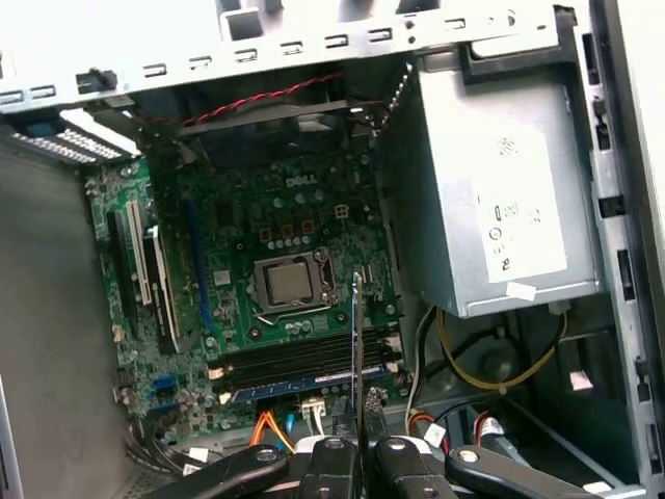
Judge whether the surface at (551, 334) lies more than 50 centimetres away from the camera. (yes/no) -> no
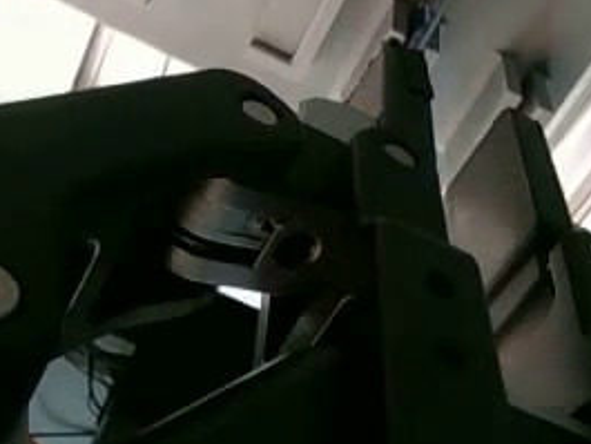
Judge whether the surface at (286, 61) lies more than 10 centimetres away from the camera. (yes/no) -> yes
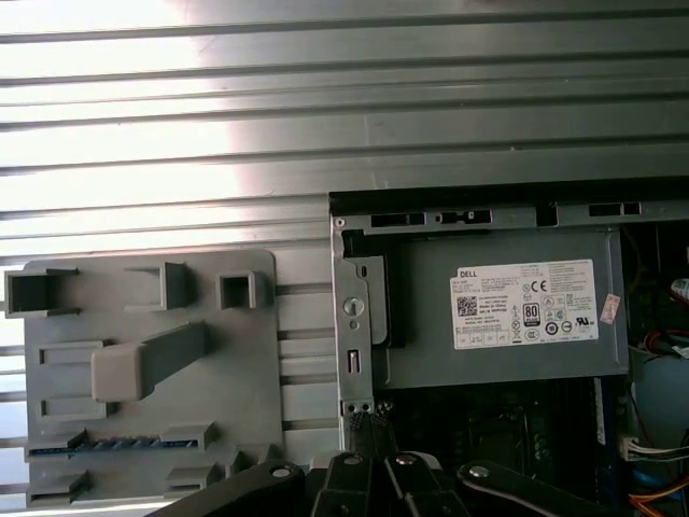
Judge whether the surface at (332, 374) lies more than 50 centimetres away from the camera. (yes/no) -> no
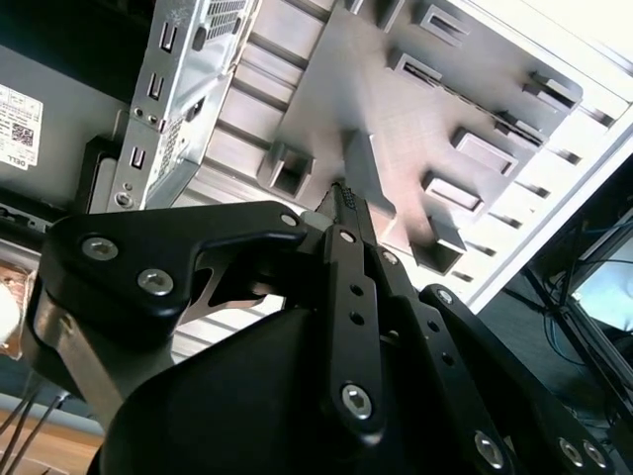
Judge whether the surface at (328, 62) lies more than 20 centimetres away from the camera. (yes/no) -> yes
